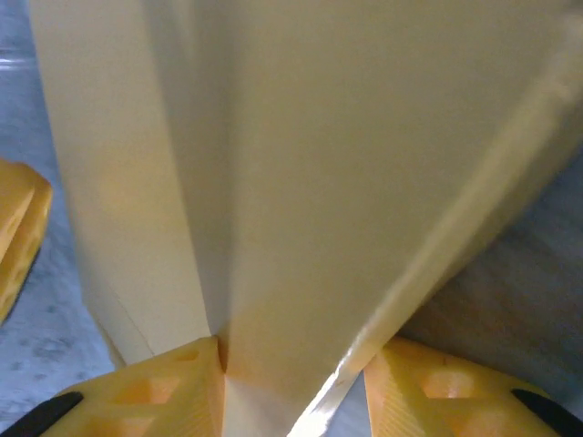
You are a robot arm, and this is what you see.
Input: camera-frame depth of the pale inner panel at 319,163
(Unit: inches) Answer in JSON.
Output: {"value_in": 2.9}
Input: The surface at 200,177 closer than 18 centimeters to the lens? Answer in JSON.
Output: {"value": true}
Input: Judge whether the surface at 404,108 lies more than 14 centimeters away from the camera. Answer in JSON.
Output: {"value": false}
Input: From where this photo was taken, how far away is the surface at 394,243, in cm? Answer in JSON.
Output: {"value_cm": 6.5}
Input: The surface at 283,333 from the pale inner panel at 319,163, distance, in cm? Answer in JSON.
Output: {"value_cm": 4.3}
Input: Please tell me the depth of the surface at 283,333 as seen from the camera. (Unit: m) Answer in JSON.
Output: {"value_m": 0.088}
